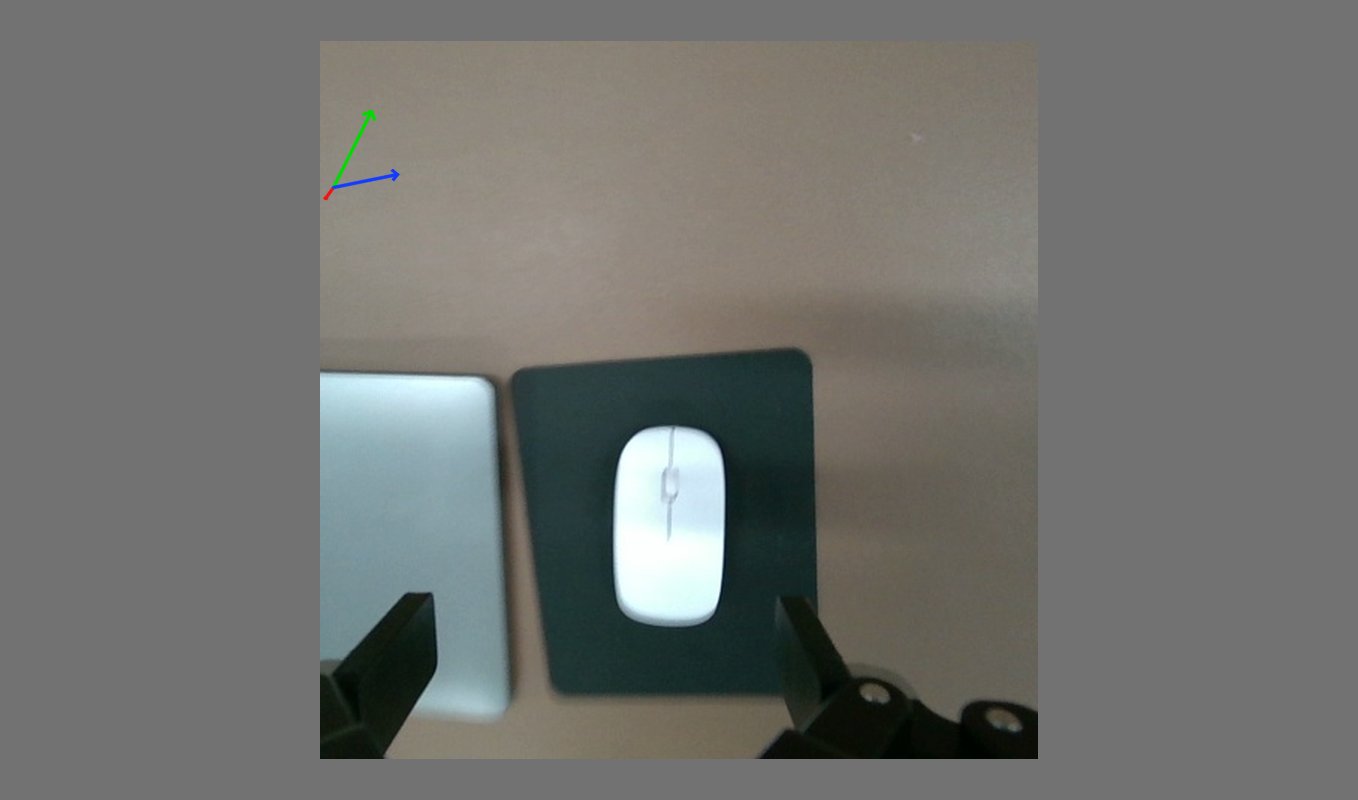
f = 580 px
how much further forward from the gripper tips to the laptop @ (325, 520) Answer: The remaining forward travel before the fingers are even with the laptop @ (325, 520) is 171 millimetres.
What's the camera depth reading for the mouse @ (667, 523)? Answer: The estimated depth of the mouse @ (667, 523) from the camera is 312 millimetres.
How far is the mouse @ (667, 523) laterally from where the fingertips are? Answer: Measured left/right from the fingertips, the mouse @ (667, 523) sits 24 millimetres to the right.
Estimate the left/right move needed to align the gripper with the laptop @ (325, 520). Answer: The sideways correction needed to align the end effector with the laptop @ (325, 520) is 175 millimetres to the left.
